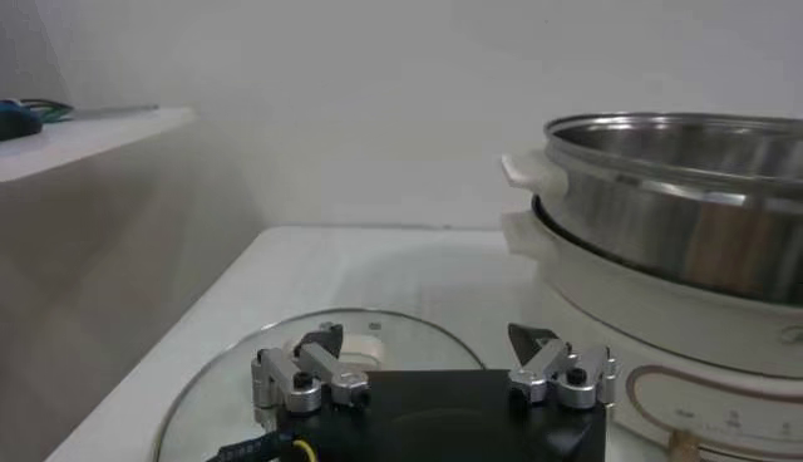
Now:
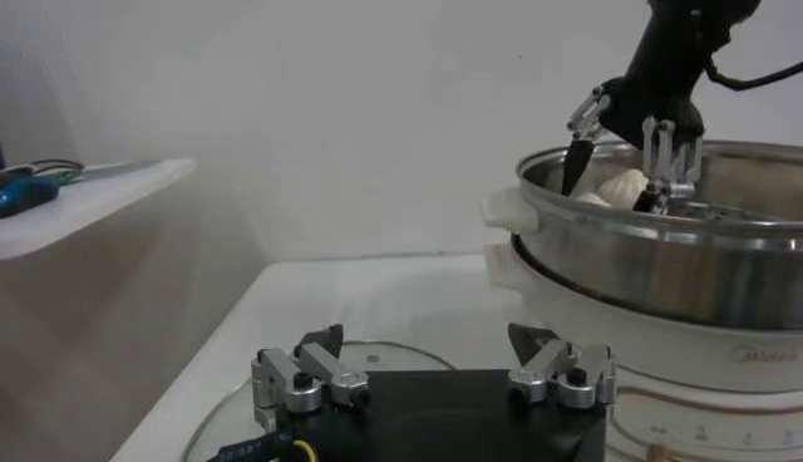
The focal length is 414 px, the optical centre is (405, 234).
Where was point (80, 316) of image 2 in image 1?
[68, 271]
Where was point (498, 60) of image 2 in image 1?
[522, 23]
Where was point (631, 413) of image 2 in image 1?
[655, 394]
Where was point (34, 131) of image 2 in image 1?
[22, 69]
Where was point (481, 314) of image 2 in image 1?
[487, 289]
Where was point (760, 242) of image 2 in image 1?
out of view
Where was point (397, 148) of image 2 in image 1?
[408, 112]
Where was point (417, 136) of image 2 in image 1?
[430, 100]
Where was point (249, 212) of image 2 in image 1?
[248, 171]
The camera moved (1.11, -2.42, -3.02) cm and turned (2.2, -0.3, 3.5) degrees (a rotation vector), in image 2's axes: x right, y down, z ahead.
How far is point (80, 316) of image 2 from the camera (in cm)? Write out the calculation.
Same point in image 1: (68, 271)
Lens distortion: small
Corrected for the turn = (68, 271) rotated by (-2.2, 0.3, -3.5) degrees = (73, 307)
Disparity in y = 307 - 316 = -9 px, too small to triangulate
Estimated depth ≈ 82.4 cm
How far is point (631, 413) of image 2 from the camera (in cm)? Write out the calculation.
Same point in image 1: (655, 394)
Lens distortion: small
Corrected for the turn = (655, 394) rotated by (-2.2, 0.3, -3.5) degrees = (672, 397)
Disparity in x = 672 - 631 = 41 px
Pixels from centre = 672 - 405 = 267 px
Depth = (focal length × move right - pixels from centre × move ahead) / disparity = (414 × 1.11 - 267 × (-3.02)) / 41 = (459.54 - (-806.34)) / 41 = 1265.88 / 41 = 30.9 cm
